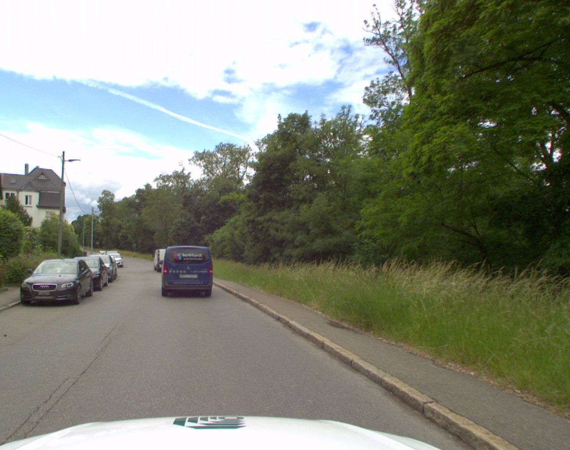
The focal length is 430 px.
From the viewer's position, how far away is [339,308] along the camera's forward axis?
10094mm

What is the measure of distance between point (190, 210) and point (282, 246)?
127ft

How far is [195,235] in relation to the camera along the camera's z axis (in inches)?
2383

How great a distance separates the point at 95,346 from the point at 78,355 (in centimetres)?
67

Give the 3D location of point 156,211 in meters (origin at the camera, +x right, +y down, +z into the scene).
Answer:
(-22.85, -2.43, 72.62)

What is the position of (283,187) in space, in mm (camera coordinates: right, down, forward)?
(-326, -2333, 28003)

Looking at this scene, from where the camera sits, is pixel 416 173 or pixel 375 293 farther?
pixel 416 173

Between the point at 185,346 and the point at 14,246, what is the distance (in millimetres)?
15188

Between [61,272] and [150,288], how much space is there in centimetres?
473

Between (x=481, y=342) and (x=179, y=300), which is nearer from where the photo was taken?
(x=481, y=342)

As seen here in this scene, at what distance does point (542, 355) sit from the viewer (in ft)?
17.1

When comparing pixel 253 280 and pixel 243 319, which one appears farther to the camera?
pixel 253 280

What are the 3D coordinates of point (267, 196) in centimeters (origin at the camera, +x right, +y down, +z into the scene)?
(-130, -174, 2729)

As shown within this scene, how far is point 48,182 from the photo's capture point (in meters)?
73.1

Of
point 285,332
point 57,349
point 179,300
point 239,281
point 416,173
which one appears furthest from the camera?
point 239,281

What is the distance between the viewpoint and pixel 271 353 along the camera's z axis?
261 inches

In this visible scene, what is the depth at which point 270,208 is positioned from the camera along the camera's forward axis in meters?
27.7

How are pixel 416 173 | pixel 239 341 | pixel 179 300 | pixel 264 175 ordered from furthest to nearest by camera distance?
1. pixel 264 175
2. pixel 179 300
3. pixel 416 173
4. pixel 239 341

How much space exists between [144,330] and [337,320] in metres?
4.25

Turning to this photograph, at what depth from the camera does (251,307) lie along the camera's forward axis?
12.5m

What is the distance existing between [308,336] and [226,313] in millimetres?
3641

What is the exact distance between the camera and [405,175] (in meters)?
13.1

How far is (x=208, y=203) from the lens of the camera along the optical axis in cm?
5845
